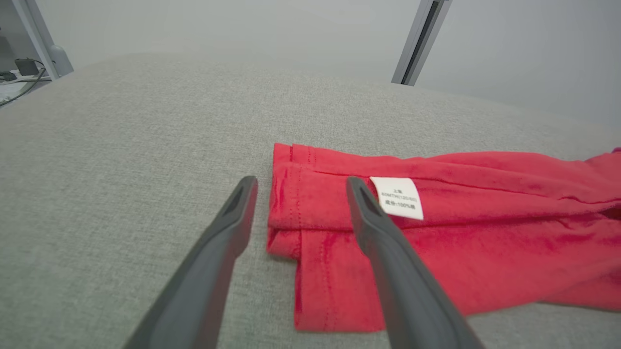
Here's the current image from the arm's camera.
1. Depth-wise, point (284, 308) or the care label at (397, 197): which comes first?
Point (284, 308)
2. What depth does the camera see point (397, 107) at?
29.2 centimetres
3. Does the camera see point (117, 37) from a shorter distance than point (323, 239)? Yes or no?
No
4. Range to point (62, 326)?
10.2 centimetres
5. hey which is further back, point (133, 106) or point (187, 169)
Point (133, 106)
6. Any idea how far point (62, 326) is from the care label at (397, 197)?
18.5 centimetres
